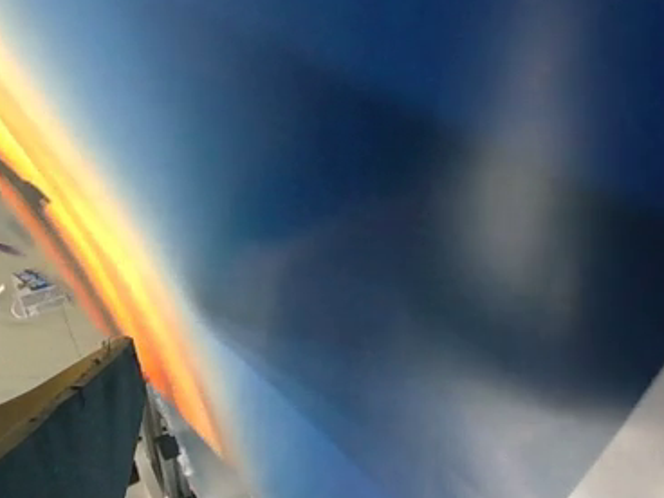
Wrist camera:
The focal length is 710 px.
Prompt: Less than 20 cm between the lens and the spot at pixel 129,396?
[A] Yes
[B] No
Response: [A]

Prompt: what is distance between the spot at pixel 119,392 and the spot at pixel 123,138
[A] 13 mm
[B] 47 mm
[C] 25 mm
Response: [B]

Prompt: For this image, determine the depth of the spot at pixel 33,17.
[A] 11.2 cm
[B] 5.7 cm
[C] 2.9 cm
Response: [A]

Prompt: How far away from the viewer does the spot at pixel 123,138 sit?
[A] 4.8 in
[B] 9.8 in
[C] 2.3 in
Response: [A]

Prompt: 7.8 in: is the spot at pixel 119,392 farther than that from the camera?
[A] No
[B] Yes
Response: [A]

